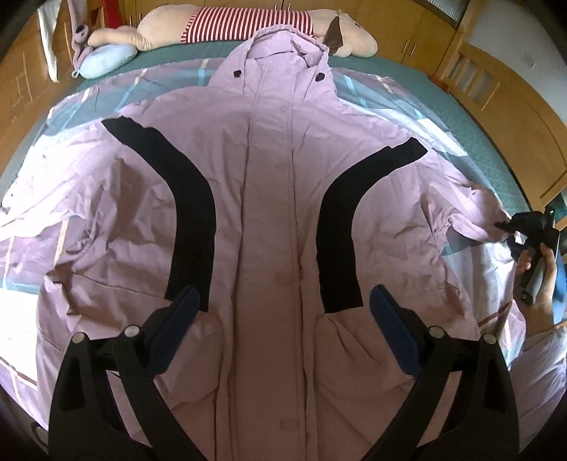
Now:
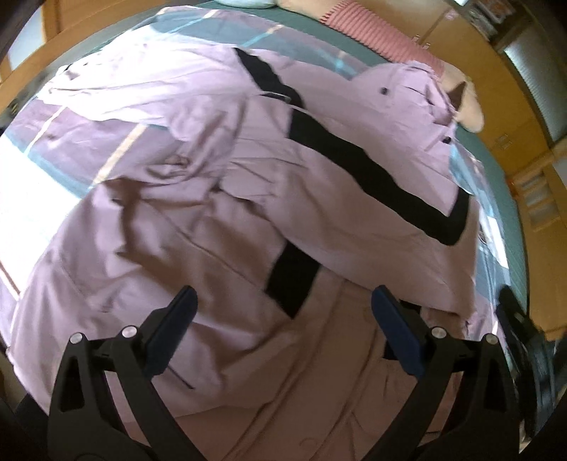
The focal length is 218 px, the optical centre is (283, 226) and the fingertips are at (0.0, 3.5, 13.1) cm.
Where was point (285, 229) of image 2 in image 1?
[168, 242]
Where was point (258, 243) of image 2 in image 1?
[151, 263]
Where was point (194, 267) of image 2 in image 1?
[113, 302]
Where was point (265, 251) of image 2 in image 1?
[158, 266]
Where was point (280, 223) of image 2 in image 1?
[160, 240]
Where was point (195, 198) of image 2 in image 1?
[102, 254]
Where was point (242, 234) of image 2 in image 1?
[138, 262]
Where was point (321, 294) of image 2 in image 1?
[221, 280]
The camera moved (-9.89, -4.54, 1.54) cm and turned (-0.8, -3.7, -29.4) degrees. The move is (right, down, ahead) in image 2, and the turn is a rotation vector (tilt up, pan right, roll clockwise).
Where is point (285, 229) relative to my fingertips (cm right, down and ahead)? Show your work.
In image 1: (168, 242)
Lens distortion: too large to triangulate
Depth by eye ≈ 18.9 cm
Right of the camera = (x − centre x) × depth ÷ focal length = (285 − 283) × 18.9 ÷ 218 = 0.2 cm
Down from the camera = (y − centre y) × depth ÷ focal length = (229 − 226) × 18.9 ÷ 218 = 0.3 cm
Offset = (right, down, depth) − fingertips = (0.2, 0.3, 18.9) − (0.0, 3.5, 13.1) = (0.2, -3.2, 5.8) cm
Would closing now pinch that exact spot? no
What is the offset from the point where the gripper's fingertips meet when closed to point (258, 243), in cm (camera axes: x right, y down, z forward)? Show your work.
In image 1: (151, 263)
Lens distortion: too large to triangulate
Depth by eye ≈ 17.9 cm
Right of the camera = (x − centre x) × depth ÷ focal length = (258 − 283) × 17.9 ÷ 218 = -2.1 cm
Down from the camera = (y − centre y) × depth ÷ focal length = (243 − 226) × 17.9 ÷ 218 = 1.4 cm
Offset = (right, down, depth) − fingertips = (-2.1, 1.4, 17.9) − (0.0, 3.5, 13.1) = (-2.1, -2.1, 4.8) cm
Would closing now pinch that exact spot? no
